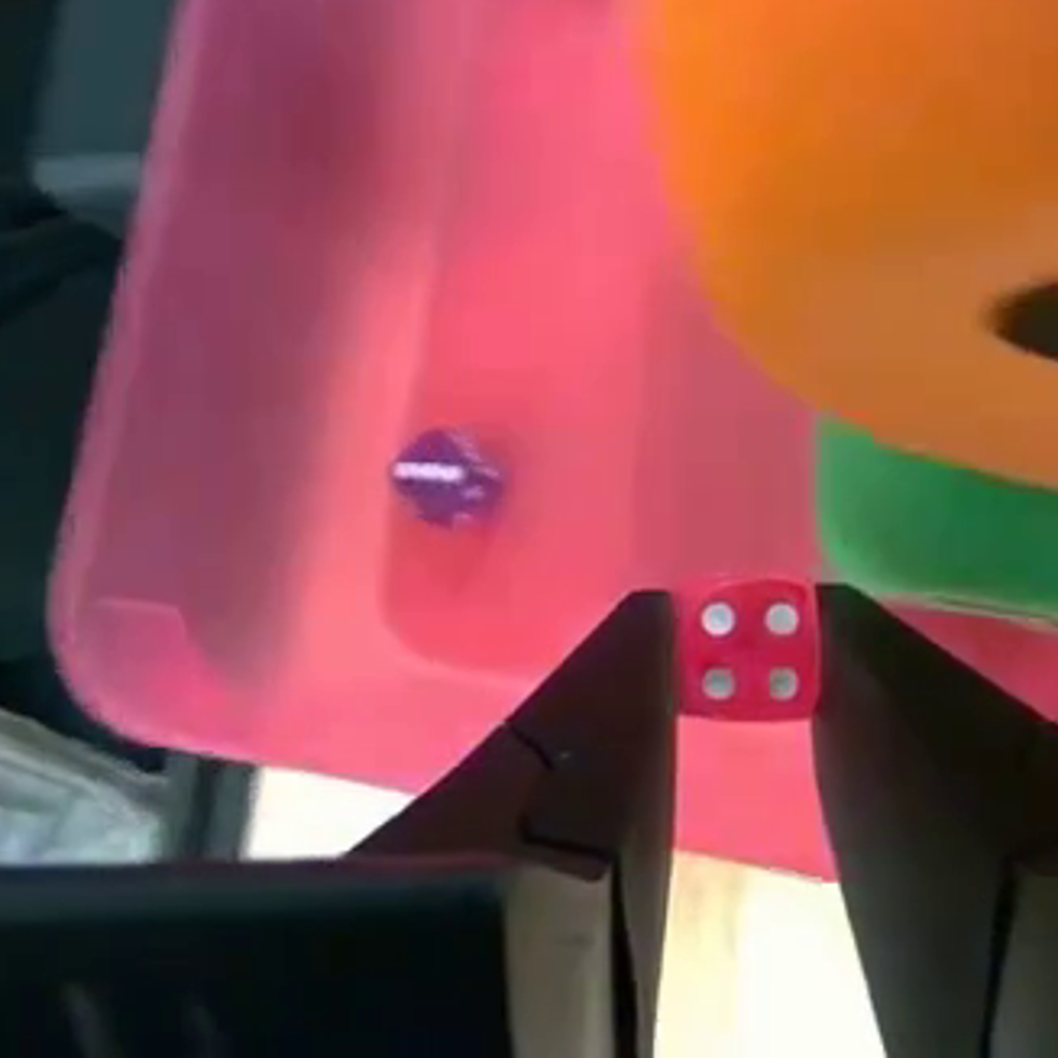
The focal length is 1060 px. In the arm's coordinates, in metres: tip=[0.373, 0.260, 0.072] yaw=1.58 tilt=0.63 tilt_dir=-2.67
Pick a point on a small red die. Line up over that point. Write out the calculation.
Small red die: pixel (749, 655)
Going straight down, the gripper lands at: (761, 650)
Gap right in the image ≈ 0.002 m
Gap up in the image ≈ -0.001 m
Image right, in the arm's axes = (cos(yaw), sin(yaw)) = (cos(1.58), sin(1.58)) = (-0.009, 1.000)
Image up, in the arm's axes = (-sin(yaw), cos(yaw)) = (-1.000, -0.009)
Move = gap right × image right + gap up × image up = 0.002 × (-0.009, 1.000) + (-0.001) × (-1.000, -0.009) = (0.001, 0.002) m
Target = tip + move = (0.373, 0.260) + (0.001, 0.002) = (0.374, 0.262) m
Length of the move = √(0.001² + 0.002²) = 0.002 m
Lined up to begin with (within 0.02 m)? 0.002 < 0.02, so yes
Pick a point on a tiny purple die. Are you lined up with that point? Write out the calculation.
Tiny purple die: pixel (444, 477)
Going straight down, the gripper lands at: (761, 650)
Gap right in the image ≈ -0.073 m
Gap up in the image ≈ 0.035 m
Image right, in the arm's axes = (cos(yaw), sin(yaw)) = (cos(1.58), sin(1.58)) = (-0.009, 1.000)
Image up, in the arm's axes = (-sin(yaw), cos(yaw)) = (-1.000, -0.009)
Move = gap right × image right + gap up × image up = -0.073 × (-0.009, 1.000) + 0.035 × (-1.000, -0.009) = (-0.034, -0.073) m
Target = tip + move = (0.373, 0.260) + (-0.034, -0.073) = (0.339, 0.187) m
Length of the move = √((-0.034)² + (-0.073)²) = 0.081 m
Lined up (within 0.02 m)? 0.081 ≥ 0.02, so no
